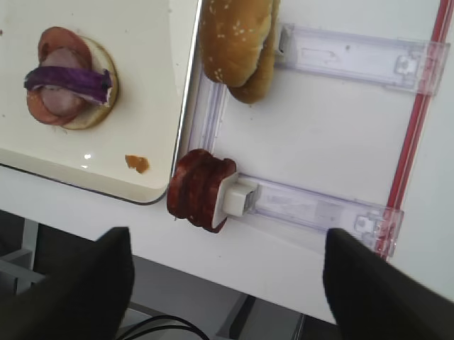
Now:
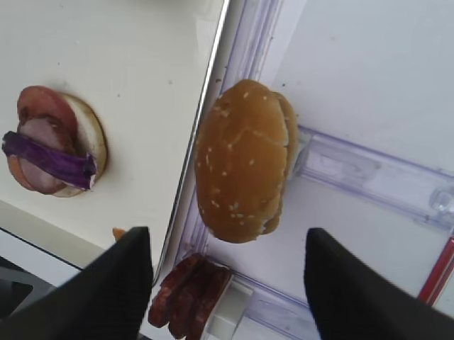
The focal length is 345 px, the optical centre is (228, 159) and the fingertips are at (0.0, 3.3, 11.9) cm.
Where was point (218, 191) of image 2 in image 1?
[222, 24]
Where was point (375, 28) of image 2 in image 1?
out of view
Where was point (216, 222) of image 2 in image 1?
[222, 54]
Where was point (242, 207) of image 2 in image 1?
[242, 23]
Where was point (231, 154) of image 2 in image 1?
out of view
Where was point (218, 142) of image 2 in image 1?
out of view
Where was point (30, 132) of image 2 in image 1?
[51, 62]
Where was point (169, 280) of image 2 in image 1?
[184, 162]
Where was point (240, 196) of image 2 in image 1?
[241, 14]
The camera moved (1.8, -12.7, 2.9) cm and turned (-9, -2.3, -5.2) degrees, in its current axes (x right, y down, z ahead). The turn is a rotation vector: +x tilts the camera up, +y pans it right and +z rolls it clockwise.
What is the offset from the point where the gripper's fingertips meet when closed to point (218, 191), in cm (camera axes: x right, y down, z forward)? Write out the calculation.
Match in image 1: (222, 24)
Lens distortion: small
Without the rotation = (222, 24) rotated by (9, 2.3, 5.2) degrees = (252, -43)
Shift in y = -43 - 191 = -234 px
Pixels from centre = -43 - 159 = -202 px
Depth = (focal length · move down - pixels from centre · move ahead) / shift = (345 · (-12.7) - (-202) · 2.9) / (-234) = (-4381.5 - (-585.8)) / (-234) = -3795.7 / (-234) = 16.2 cm
Right of the camera = (x - centre x) · depth / focal length = (218 - 228) · 16.2 / 345 = -0.5 cm
Down from the camera = (y - centre y) · depth / focal length = (191 - 159) · 16.2 / 345 = 1.5 cm
Offset = (right, down, depth) - fingertips = (-0.5, 1.5, 16.2) - (0.0, 3.3, 11.9) = (-0.5, -1.8, 4.3) cm
Is that point where the fingertips would close? no
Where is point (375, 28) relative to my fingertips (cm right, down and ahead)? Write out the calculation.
Match in image 1: out of view, so can't triangulate
Depth ≈ 21.2 cm
Right of the camera ≈ 8.9 cm
Down from the camera ≈ -7.9 cm
Offset = (right, down, depth) - fingertips = (8.9, -7.9, 21.2) - (0.0, 3.3, 11.9) = (8.9, -11.2, 9.3) cm
Is that point where the fingertips would close? no
